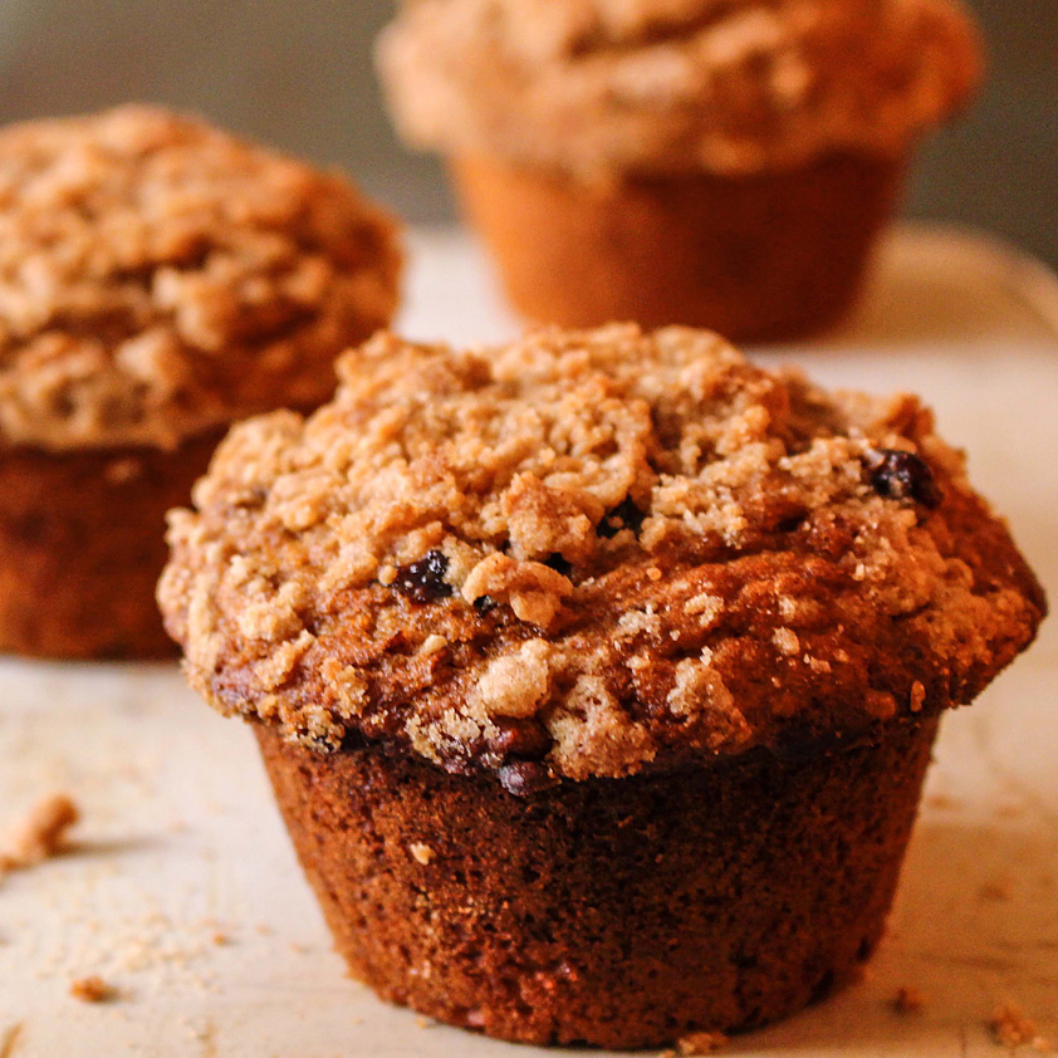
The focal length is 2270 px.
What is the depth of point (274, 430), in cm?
24.8
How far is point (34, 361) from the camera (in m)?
0.293
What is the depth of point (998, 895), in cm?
25.2
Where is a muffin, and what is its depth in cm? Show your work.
Location: (593, 671)
Edge pixels: (166, 615), (970, 696)
Span in pixels = √((970 − 166)² + (696 − 615)²) = 808 px
Real span ≈ 7.9 cm
Depth = focal length × real span / span in pixels = 2270 × 7.9 / 808 = 22.2 cm
